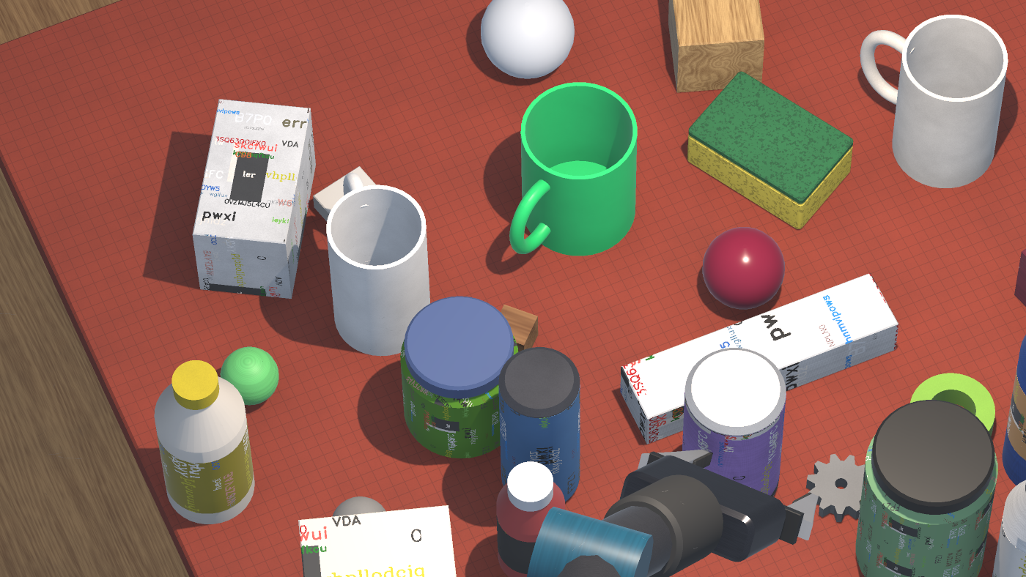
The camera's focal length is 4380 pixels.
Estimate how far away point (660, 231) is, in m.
3.059
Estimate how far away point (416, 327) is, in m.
2.910
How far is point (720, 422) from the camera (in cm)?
283.9
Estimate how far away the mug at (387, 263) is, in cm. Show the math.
Actual size: about 6.5 cm
Edge pixels: (330, 266), (427, 261)
Apparent size = sqrt((427 - 330)^2 + (266 - 261)^2) = 97 px
Depth = focal length * actual size / apparent size = 4380 * 6.5 / 97 = 293.5 cm
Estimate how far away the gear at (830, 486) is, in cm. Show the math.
Actual size: about 3.7 cm
Edge pixels: (806, 484), (861, 490)
Apparent size = sqrt((861 - 806)^2 + (490 - 484)^2) = 55 px
Depth = focal length * actual size / apparent size = 4380 * 3.7 / 55 = 294.7 cm
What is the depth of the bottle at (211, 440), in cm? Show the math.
Actual size: about 5.9 cm
Edge pixels: (159, 448), (248, 435)
Apparent size = sqrt((248 - 159)^2 + (448 - 435)^2) = 90 px
Depth = focal length * actual size / apparent size = 4380 * 5.9 / 90 = 287.1 cm
